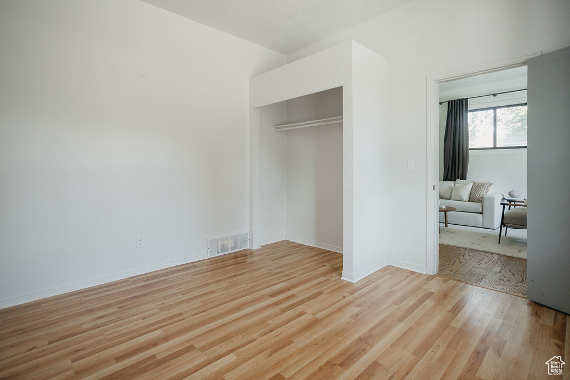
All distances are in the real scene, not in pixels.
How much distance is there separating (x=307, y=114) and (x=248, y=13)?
1542 mm

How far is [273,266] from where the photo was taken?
3361mm

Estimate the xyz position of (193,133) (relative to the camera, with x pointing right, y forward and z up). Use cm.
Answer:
(-110, 349, 68)

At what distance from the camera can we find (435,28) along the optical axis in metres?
2.95

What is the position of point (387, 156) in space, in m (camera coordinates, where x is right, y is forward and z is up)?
(1.20, 3.38, 0.39)

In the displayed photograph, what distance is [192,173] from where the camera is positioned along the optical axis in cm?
349

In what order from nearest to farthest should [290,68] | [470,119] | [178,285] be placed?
[178,285], [290,68], [470,119]

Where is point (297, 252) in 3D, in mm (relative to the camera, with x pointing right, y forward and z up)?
(170, 3912, -855)

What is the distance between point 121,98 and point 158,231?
1458 mm

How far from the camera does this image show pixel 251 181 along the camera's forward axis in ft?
13.4

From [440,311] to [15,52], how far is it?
402 centimetres

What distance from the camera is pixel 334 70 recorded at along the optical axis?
299 cm

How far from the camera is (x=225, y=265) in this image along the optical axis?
11.3ft

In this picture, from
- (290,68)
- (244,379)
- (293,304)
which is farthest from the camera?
(290,68)

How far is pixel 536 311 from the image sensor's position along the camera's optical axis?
2217mm

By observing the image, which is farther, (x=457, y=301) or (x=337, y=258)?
(x=337, y=258)

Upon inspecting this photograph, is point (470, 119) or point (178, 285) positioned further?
point (470, 119)

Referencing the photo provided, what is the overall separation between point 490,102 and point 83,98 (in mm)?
7589

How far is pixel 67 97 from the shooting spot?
8.59ft

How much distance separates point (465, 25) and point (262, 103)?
7.76 feet

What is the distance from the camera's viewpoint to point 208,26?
359cm

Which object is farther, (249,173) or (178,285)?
(249,173)

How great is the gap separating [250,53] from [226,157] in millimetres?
1559
